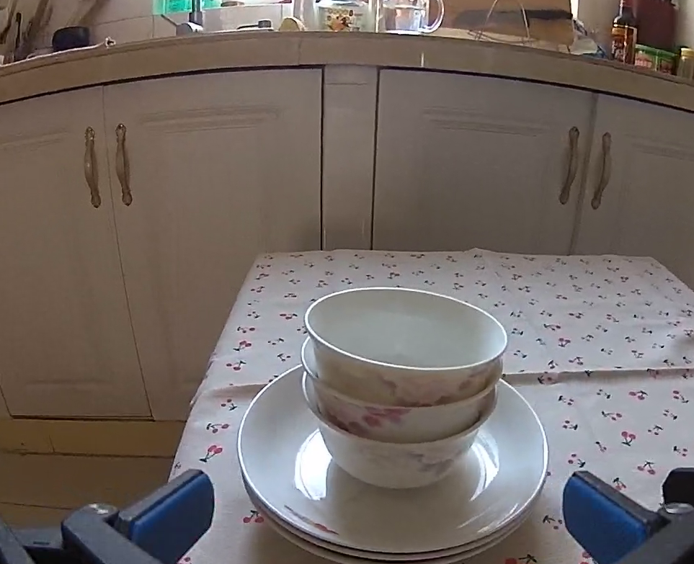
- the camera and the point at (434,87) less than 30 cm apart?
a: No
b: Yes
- a
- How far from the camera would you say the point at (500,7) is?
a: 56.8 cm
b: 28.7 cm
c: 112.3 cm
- c
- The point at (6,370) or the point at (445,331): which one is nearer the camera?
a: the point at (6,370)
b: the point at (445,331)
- b
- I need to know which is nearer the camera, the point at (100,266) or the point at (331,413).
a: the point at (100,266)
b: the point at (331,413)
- b
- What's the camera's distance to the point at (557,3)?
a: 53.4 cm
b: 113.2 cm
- b
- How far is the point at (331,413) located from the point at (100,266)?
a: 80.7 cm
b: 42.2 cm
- a
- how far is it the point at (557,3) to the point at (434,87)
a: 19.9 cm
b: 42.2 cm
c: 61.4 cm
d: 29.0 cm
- c
